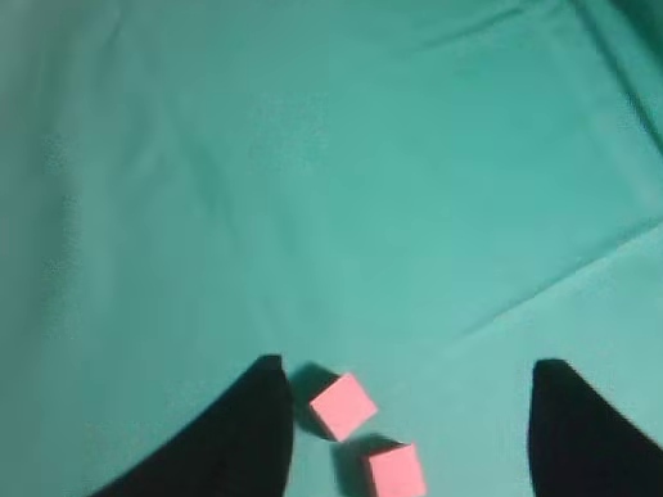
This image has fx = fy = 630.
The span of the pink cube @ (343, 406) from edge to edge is 3.2 cm.
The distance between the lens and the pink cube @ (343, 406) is 39.6 cm.
